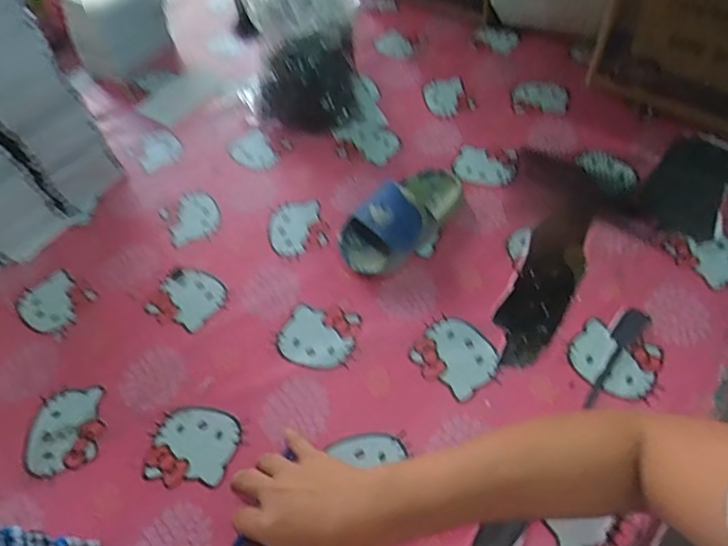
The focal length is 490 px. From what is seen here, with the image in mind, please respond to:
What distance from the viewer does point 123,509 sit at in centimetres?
43.0

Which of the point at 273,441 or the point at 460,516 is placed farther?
the point at 273,441

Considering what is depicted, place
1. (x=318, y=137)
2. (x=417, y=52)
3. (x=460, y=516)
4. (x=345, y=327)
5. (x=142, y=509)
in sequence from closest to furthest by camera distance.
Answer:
(x=460, y=516) → (x=142, y=509) → (x=345, y=327) → (x=318, y=137) → (x=417, y=52)

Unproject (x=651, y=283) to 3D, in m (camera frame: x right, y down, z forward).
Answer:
(0.305, 0.011, 0.519)

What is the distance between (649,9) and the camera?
23.81 inches

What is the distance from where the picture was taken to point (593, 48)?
0.701 m

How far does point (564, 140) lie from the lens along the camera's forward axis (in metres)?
0.650

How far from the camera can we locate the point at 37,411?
19.24 inches

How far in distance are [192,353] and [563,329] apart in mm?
384

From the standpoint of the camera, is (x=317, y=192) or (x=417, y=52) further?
(x=417, y=52)

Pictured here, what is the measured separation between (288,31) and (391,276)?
1.096 feet

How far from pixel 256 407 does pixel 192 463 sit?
0.074 m

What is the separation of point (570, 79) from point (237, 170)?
0.536m

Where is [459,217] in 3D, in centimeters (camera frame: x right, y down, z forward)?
(11.5, -6.7, 58.9)

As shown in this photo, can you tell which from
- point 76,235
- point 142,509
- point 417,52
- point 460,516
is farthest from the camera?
point 417,52

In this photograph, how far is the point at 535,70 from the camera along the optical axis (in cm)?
79.9

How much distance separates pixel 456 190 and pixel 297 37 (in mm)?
276

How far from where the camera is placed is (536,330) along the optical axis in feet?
1.653

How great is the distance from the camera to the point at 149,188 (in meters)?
0.659

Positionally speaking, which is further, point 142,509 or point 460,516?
point 142,509

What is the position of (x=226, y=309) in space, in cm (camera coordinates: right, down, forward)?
(-15.3, 4.1, 54.5)

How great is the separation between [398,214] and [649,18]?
40.6 cm

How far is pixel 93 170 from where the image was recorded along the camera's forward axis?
0.634 metres
